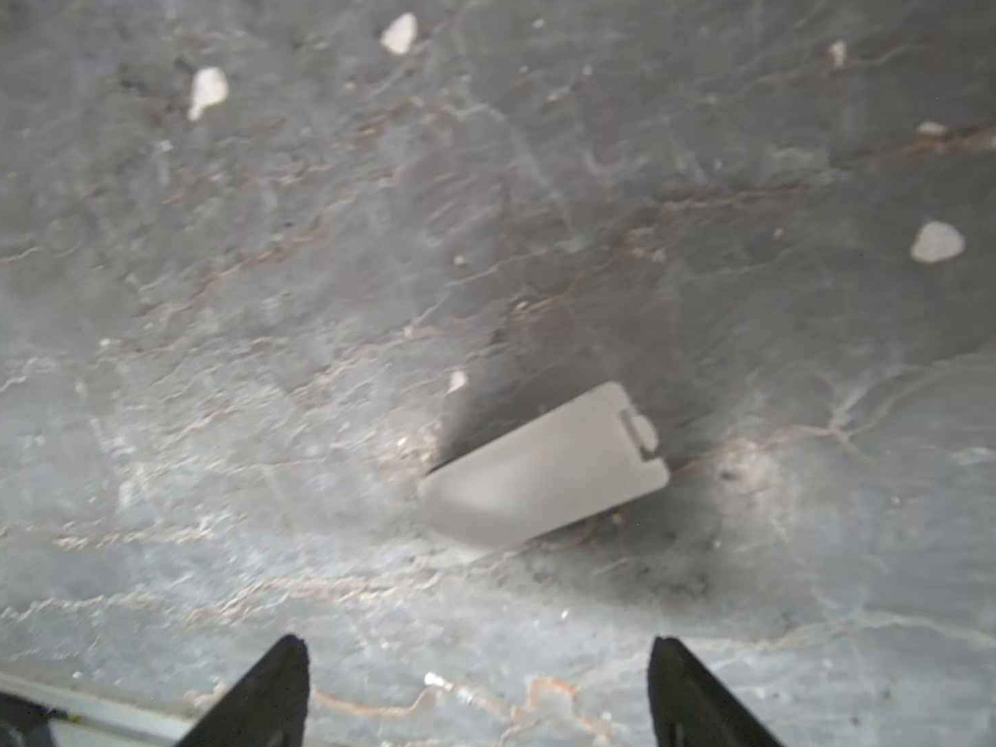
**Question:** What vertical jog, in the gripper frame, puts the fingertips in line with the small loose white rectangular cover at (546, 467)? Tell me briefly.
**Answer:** The gripper should go 2.5 centimetres up.

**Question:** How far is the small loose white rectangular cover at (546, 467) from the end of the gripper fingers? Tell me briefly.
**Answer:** Around 4.0 centimetres to the small loose white rectangular cover.

